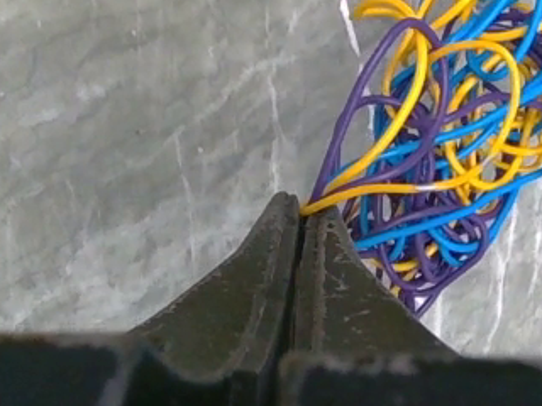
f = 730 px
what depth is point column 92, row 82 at The estimated depth of point column 92, row 82 from the camera is 20 cm.
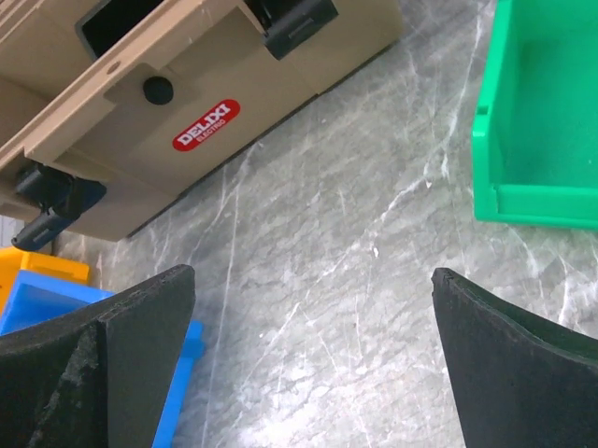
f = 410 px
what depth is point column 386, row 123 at The estimated depth of point column 386, row 123 from the camera is 37 cm.
